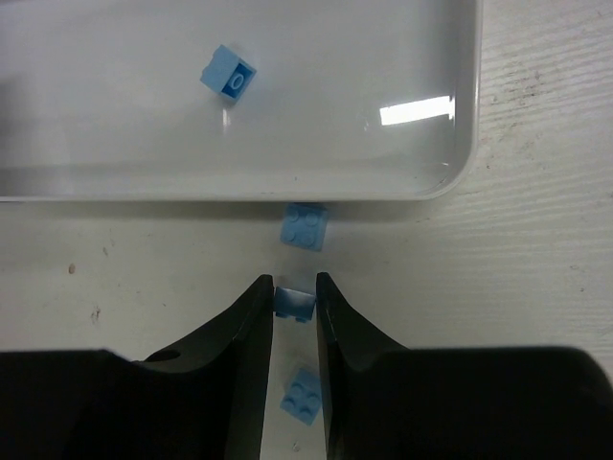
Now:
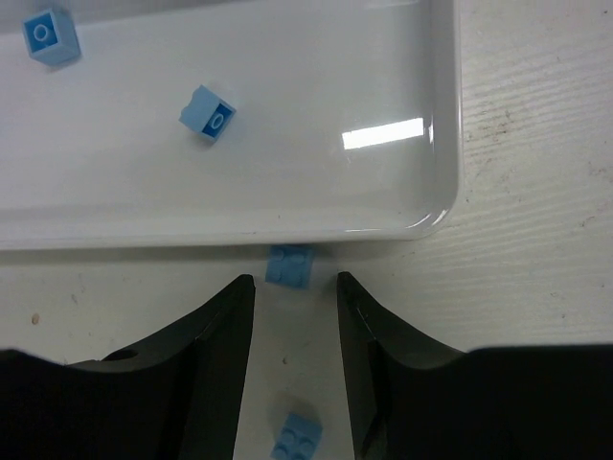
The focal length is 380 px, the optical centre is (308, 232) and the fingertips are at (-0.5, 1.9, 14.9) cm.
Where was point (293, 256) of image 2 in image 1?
[307, 216]
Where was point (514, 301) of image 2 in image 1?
[531, 272]
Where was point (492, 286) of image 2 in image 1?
[508, 255]
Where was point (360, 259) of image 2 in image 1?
[375, 222]
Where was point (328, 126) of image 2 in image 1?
[347, 90]
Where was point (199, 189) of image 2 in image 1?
[220, 148]
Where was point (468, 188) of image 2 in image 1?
[490, 154]
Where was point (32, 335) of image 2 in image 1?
[68, 284]
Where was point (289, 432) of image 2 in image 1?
[298, 386]
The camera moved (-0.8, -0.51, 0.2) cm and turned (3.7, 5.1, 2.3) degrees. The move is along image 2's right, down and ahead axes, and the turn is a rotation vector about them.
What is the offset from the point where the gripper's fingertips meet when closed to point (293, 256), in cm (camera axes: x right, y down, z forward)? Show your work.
Match in image 1: (307, 216)
Lens distortion: small
Without the rotation = (307, 216) rotated by (-3.7, -5.1, -2.3) degrees = (273, 241)
Parallax in x = 273 - 293 = -20 px
Pixels from centre = 273 - 308 = -35 px
Depth = (focal length * move right - pixels from centre * move ahead) / parallax = (380 * (-0.8) - (-35) * 0.2) / (-20) = (-304 - (-7)) / (-20) = -297 / (-20) = 14.8 cm
Right of the camera = (x - centre x) * depth / focal length = (293 - 308) * 14.8 / 380 = -0.6 cm
Down from the camera = (y - centre y) * depth / focal length = (256 - 232) * 14.8 / 380 = 0.9 cm
Offset = (right, down, depth) - fingertips = (-0.6, 0.9, 14.8) - (-0.5, 1.9, 14.9) = (-0.1, -1.0, -0.1) cm
Would closing now pinch that exact spot? maybe
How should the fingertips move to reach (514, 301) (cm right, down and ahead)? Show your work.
Match in image 1: (531, 272)
Lens distortion: small
Without the rotation = (531, 272) rotated by (-3.7, -5.1, -2.3) degrees = (491, 287)
Parallax in x = 491 - 514 = -23 px
Pixels from centre = 491 - 308 = 183 px
Depth = (focal length * move right - pixels from centre * move ahead) / parallax = (380 * (-0.8) - 183 * 0.2) / (-23) = (-304 - 36.6) / (-23) = -340.6 / (-23) = 14.8 cm
Right of the camera = (x - centre x) * depth / focal length = (514 - 308) * 14.8 / 380 = 8.0 cm
Down from the camera = (y - centre y) * depth / focal length = (301 - 232) * 14.8 / 380 = 2.7 cm
Offset = (right, down, depth) - fingertips = (8.0, 2.7, 14.8) - (-0.5, 1.9, 14.9) = (8.5, 0.8, -0.1) cm
Would closing now pinch that exact spot? no
